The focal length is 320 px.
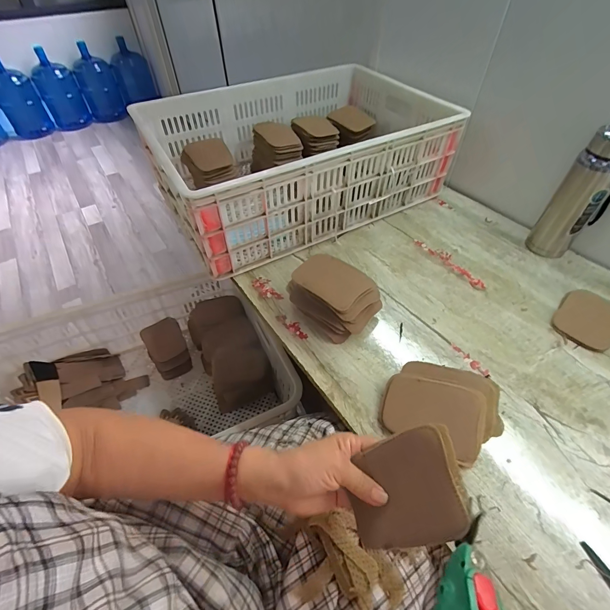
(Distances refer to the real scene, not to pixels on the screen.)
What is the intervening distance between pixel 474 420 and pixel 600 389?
0.724 feet

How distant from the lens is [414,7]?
2.973 ft

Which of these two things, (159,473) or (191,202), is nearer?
(159,473)

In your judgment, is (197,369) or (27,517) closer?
(27,517)

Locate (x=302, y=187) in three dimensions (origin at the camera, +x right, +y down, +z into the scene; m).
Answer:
(-0.004, -0.208, 0.574)

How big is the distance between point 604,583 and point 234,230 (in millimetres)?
633

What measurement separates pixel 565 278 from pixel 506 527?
0.489 m

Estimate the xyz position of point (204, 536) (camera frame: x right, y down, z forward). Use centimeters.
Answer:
(-11.4, 26.3, 36.8)

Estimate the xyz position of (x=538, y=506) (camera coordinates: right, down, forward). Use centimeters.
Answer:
(27.1, 23.4, 37.6)

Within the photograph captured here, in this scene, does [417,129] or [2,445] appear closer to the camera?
[2,445]

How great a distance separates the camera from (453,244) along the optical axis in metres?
0.693

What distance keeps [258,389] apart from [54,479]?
0.570 m

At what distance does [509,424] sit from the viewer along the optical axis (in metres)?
0.439

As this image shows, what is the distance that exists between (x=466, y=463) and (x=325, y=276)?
0.313 meters

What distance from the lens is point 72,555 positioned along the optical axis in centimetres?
18.0

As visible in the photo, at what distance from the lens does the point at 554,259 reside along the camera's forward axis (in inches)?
26.25

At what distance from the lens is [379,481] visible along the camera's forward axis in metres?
0.315

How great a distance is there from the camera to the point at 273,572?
363 mm

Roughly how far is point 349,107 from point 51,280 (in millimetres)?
1454

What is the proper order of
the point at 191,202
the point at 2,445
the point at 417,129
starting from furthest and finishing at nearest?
the point at 417,129, the point at 191,202, the point at 2,445

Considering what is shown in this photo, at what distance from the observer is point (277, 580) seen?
0.358 m

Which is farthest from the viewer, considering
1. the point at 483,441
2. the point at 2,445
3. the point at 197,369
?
the point at 197,369

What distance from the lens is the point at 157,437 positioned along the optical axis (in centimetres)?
31.4
